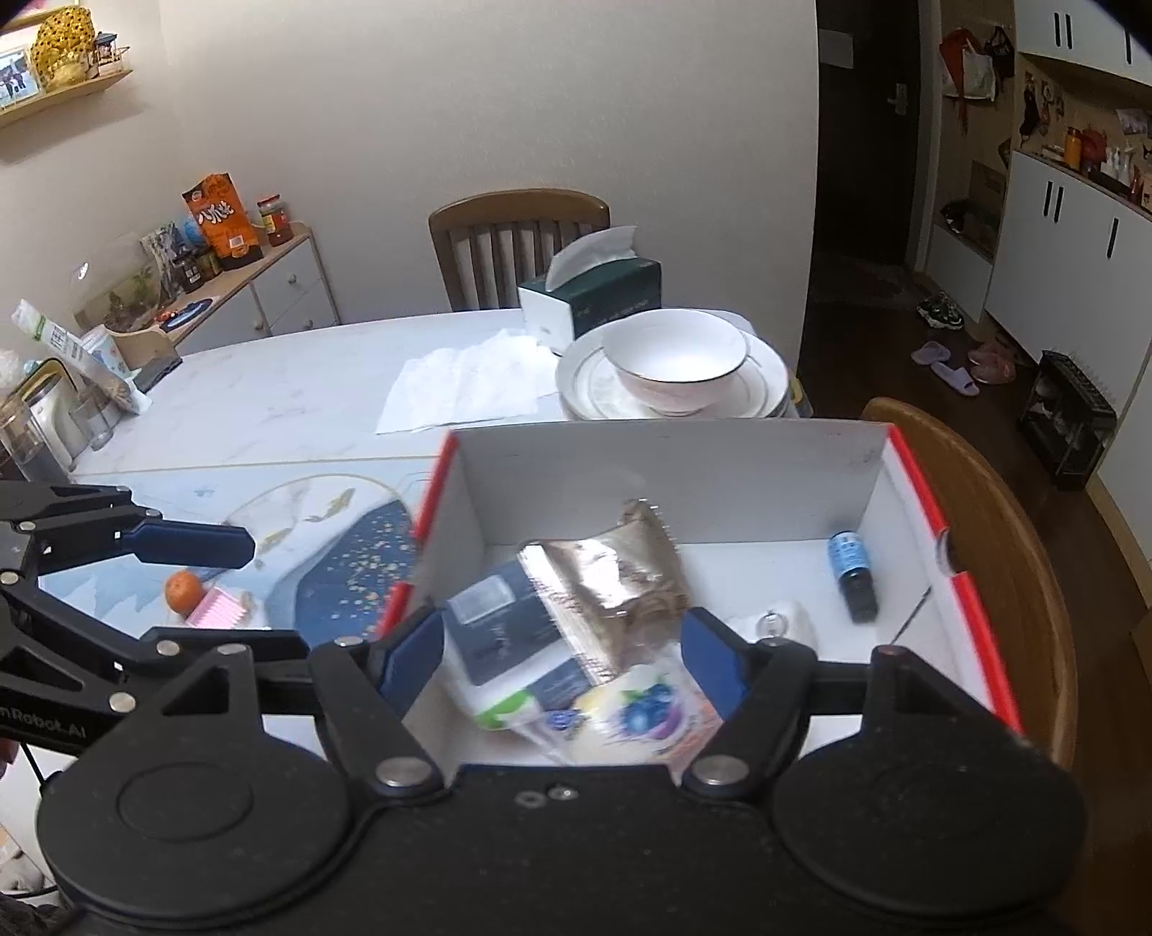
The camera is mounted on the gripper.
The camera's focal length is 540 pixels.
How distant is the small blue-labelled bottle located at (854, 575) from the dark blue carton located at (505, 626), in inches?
Roughly 8.9 in
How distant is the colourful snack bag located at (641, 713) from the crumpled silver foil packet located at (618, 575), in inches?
Roughly 2.9 in
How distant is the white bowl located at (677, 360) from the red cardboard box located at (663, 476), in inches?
Roughly 6.0 in
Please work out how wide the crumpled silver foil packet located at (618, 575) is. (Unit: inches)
Roughly 3.2 in
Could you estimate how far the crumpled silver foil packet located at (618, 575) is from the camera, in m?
Roughly 0.281 m
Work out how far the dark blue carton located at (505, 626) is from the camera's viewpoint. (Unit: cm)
Roughly 28.4 cm
